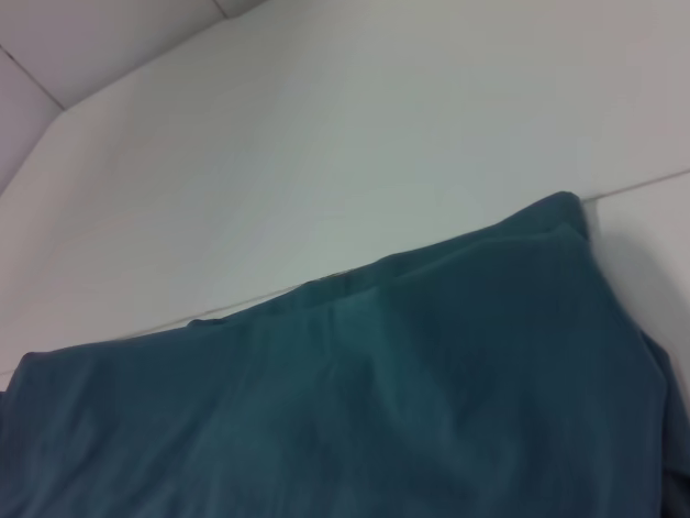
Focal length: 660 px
Give me the depth of pixel [470, 477]. I need it in m.
0.296 m
So how far away from us is pixel [64, 24] in this picture in m?
1.046 m
Say which is more distant from the camera: pixel [206, 404] or pixel [58, 359].
Pixel [58, 359]
Give me the range from the camera to pixel [551, 174]. I need it in m.
0.397 m
How far from the camera would you say pixel [13, 382] is in m?
0.593 m
How far off is pixel [429, 107] from whoever took this picture in m?
0.523 m
